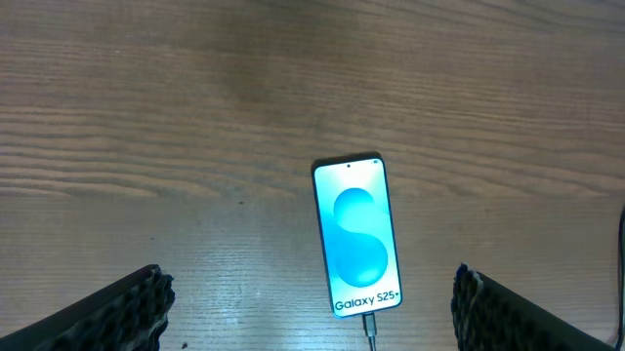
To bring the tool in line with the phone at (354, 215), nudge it right.
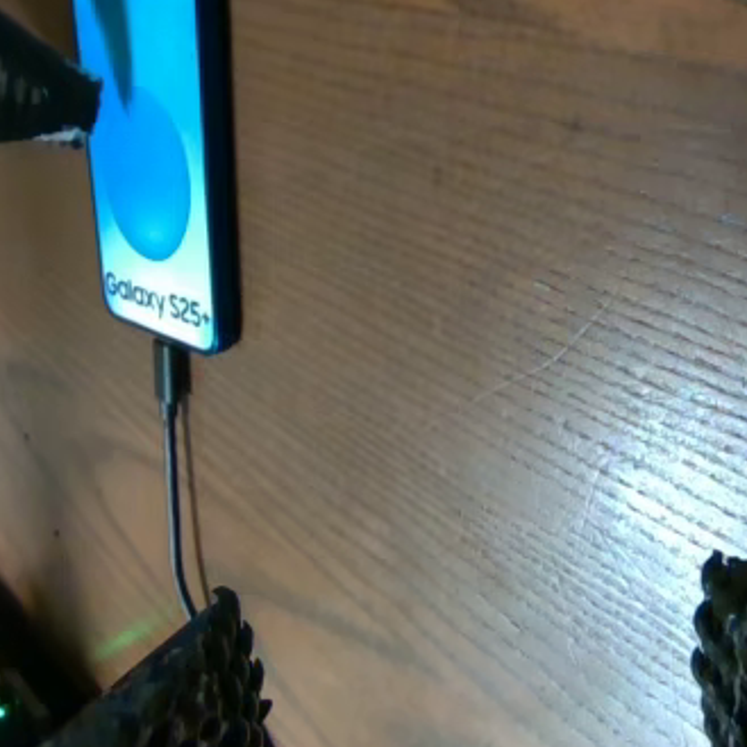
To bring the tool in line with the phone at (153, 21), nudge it left.
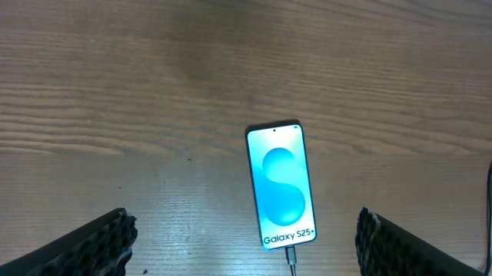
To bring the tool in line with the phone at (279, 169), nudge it right.
